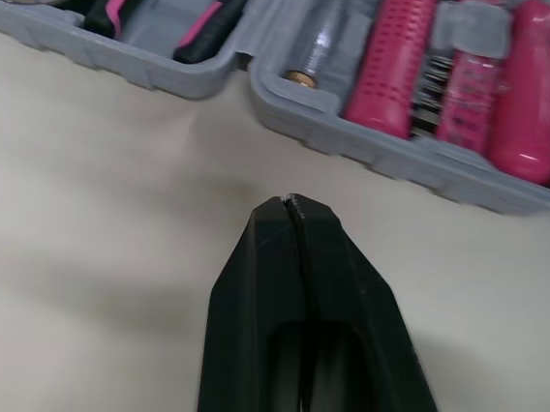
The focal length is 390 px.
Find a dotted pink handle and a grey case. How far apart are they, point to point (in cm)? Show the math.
Dotted pink handle: pixel (381, 104), depth ≈ 13.9 cm
Grey case: pixel (268, 35), depth ≈ 15.1 cm
Gap across the image ≈ 5.0 cm
Depth gap = 15.1 - 13.9 = 1.2 cm
Total distance = sqrt(gap across the image^2 + depth gap^2) = sqrt(5.0^2 + 1.2^2) = 5.1 cm
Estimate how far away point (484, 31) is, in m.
0.160
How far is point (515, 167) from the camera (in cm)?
13.0
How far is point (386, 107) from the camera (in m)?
0.139
